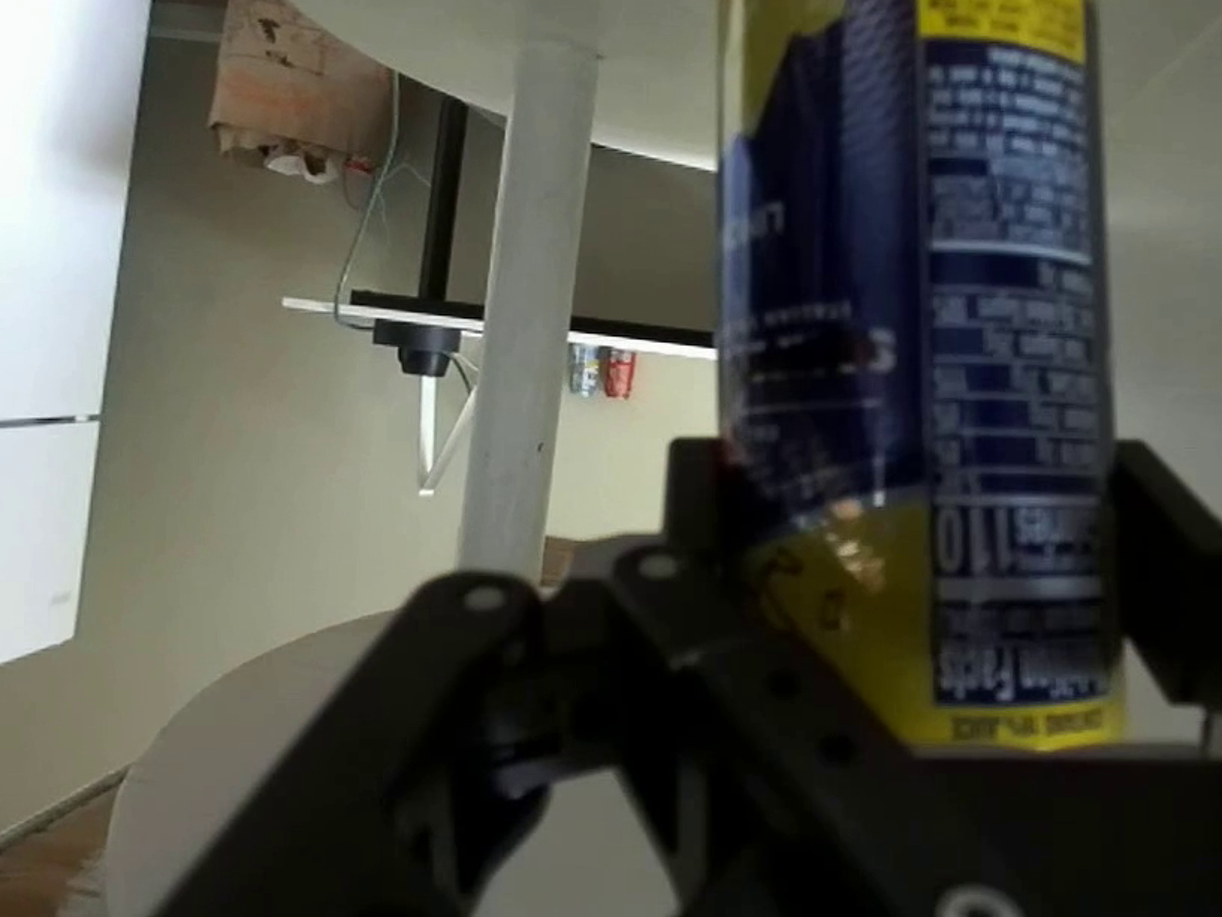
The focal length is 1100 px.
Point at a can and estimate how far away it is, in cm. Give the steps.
Position in the image: (916, 373)
Edges: (723, 300), (1104, 287)
Size in pixels = √((1104 - 723)² + (300 - 287)²) = 381 px
Actual size ≈ 5.0 cm
Depth = focal length × actual size / size in pixels = 1100 × 5.0 / 381 = 14.4 cm
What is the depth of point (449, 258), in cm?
240.4
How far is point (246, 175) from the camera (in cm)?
252.7
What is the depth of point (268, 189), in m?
2.52
